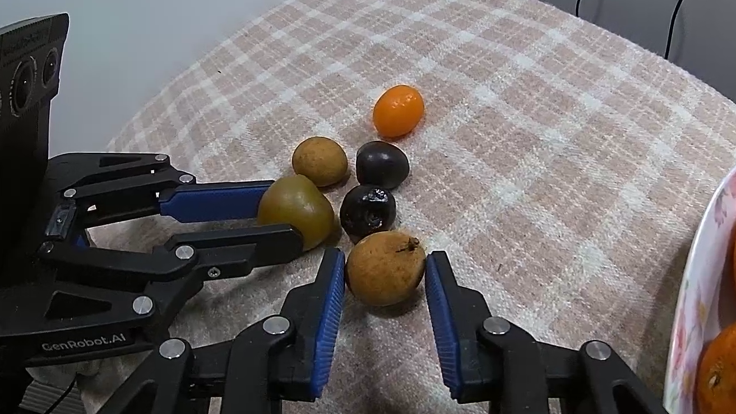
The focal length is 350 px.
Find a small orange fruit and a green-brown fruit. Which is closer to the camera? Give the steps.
Small orange fruit: pixel (399, 111), depth ≈ 17.2 cm
Green-brown fruit: pixel (293, 199), depth ≈ 14.3 cm
Depths: 14.3 < 17.2
Closer: green-brown fruit
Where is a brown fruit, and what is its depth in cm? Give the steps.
Position in the image: (318, 159)
Endpoints: (297, 146), (344, 175)
Span in pixels = √((344 − 297)² + (175 − 146)²) = 55 px
Actual span ≈ 2.8 cm
Distance from the camera = focal length × actual span ÷ span in pixels = 350 × 2.8 ÷ 55 = 17.8 cm
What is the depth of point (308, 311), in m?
0.087
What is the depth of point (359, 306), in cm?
13.4
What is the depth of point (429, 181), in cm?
16.2
